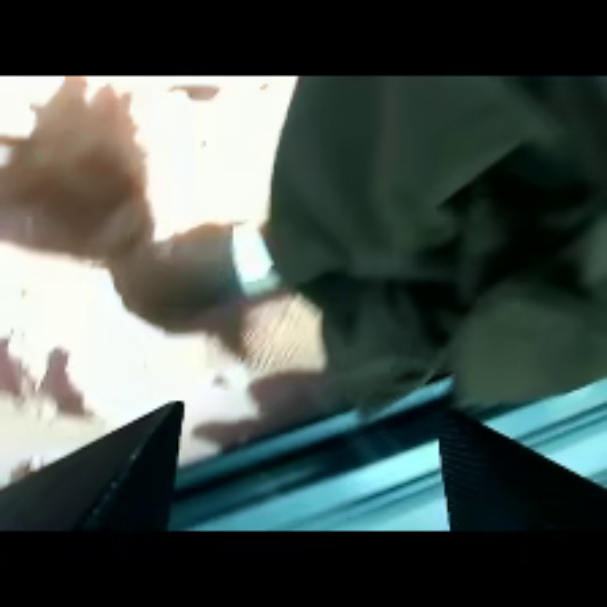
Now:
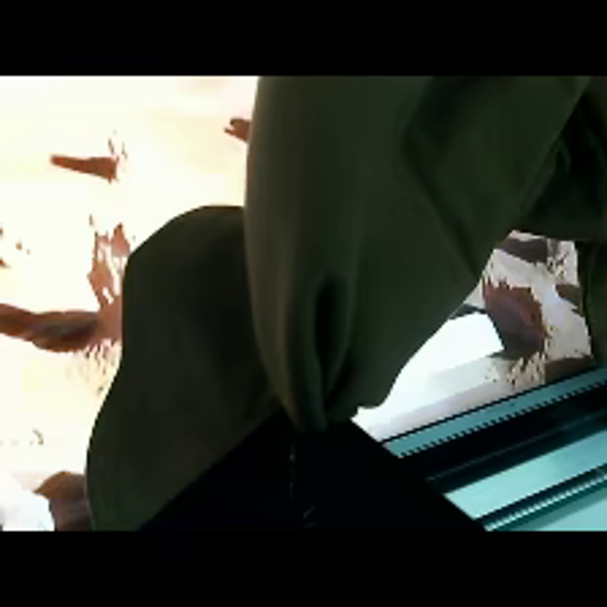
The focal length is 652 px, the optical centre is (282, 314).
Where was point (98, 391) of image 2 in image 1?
[34, 429]
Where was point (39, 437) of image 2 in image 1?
out of view
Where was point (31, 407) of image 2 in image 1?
out of view
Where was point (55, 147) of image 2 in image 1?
out of view
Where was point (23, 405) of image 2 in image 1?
out of view
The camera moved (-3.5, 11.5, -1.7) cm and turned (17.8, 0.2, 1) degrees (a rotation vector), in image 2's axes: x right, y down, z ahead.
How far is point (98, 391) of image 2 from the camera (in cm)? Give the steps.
Match in image 1: (34, 429)
Lens distortion: small
Without the rotation = (34, 429) rotated by (-17.8, -0.2, -1) degrees = (7, 663)
Disparity in y = 663 - 391 = 272 px
Pixels from centre = 663 - 314 = 349 px
Depth = (focal length × move down - pixels from centre × move ahead) / disparity = (652 × 11.5 - 349 × (-1.7)) / 272 = (7498 - (-593.3)) / 272 = 8091.3 / 272 = 29.7 cm
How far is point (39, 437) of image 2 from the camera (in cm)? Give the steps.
Match in image 1: out of view, so can't triangulate
Depth ≈ 28.8 cm
